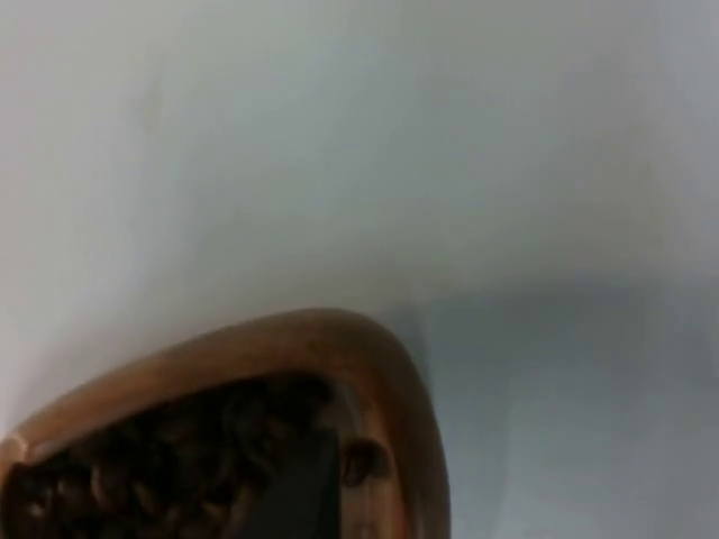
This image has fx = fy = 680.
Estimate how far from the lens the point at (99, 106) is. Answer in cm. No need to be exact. 15 cm
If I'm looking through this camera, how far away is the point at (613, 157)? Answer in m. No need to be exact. 0.14 m
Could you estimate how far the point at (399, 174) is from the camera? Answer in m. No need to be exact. 0.15 m
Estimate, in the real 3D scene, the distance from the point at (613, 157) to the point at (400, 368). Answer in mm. 62 mm
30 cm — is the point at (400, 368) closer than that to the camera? Yep
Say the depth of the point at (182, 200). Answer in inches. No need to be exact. 6 in
